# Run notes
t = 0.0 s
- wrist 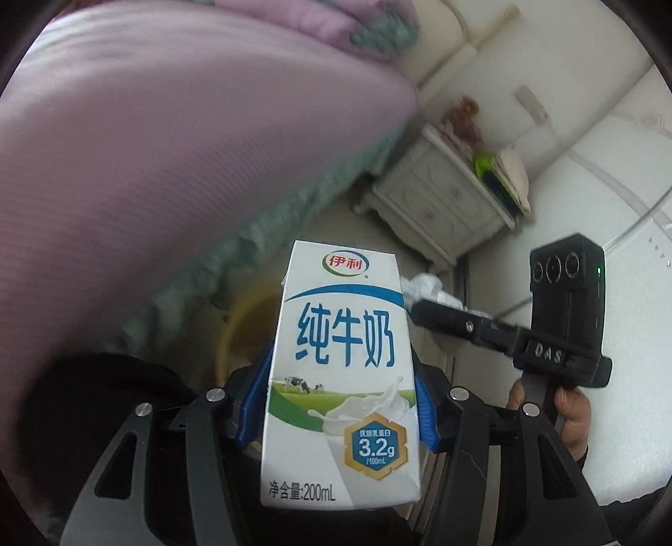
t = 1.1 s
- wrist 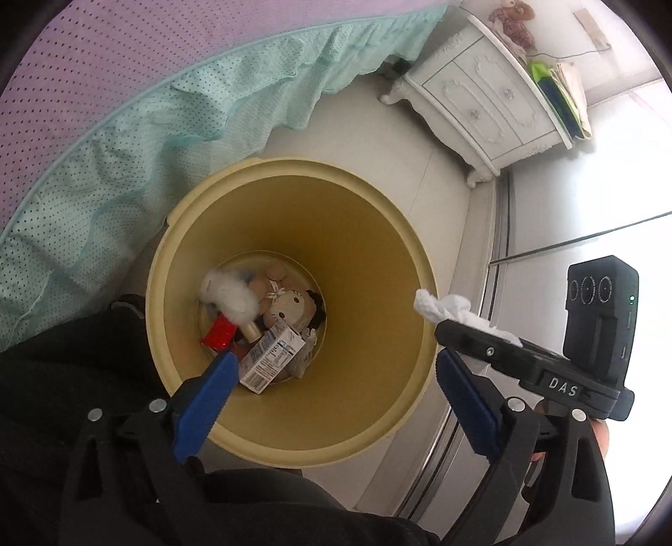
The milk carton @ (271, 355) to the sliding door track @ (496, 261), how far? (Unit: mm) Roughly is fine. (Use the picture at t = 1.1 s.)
630 millimetres
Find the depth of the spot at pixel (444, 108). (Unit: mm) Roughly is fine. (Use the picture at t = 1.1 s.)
650 millimetres
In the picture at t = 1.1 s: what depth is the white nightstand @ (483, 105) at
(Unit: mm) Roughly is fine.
569 millimetres
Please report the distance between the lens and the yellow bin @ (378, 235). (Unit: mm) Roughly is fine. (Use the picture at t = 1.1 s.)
303 millimetres
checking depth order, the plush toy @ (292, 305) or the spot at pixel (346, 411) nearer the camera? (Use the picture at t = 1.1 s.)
the spot at pixel (346, 411)
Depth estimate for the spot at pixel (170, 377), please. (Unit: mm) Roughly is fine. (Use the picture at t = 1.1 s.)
148 millimetres
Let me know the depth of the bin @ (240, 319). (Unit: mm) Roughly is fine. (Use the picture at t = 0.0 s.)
319 millimetres
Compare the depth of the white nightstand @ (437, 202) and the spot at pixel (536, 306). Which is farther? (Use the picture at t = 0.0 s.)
the white nightstand @ (437, 202)
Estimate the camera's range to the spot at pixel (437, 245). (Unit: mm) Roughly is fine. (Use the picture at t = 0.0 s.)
1021 millimetres
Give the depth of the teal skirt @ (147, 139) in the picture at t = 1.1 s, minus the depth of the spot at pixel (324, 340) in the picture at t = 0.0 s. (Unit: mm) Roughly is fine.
31 millimetres
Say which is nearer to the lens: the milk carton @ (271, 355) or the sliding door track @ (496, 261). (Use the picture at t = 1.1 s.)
the milk carton
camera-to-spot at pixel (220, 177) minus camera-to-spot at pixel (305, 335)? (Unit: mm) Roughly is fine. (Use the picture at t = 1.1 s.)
-272 millimetres
